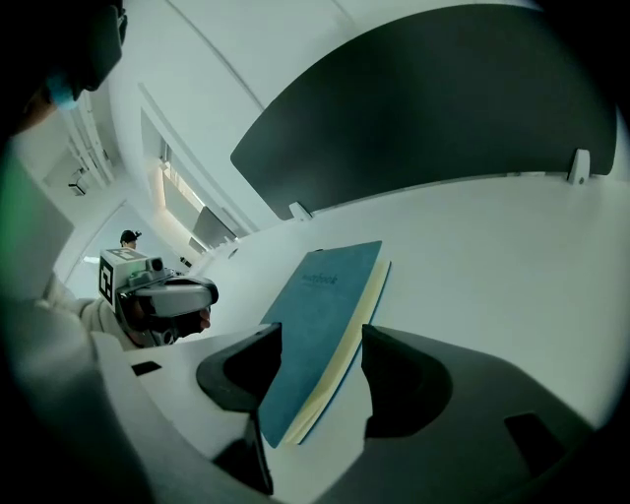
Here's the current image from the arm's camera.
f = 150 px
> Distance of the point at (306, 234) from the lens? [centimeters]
The depth is 33.6 centimeters.
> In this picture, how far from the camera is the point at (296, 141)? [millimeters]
236 millimeters.
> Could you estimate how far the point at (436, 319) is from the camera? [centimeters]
Roughly 10.3 centimeters from the viewpoint.
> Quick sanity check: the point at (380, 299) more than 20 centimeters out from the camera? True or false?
false
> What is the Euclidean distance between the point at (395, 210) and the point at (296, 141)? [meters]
Estimated: 0.213 meters.
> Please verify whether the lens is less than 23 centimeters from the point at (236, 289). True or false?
false
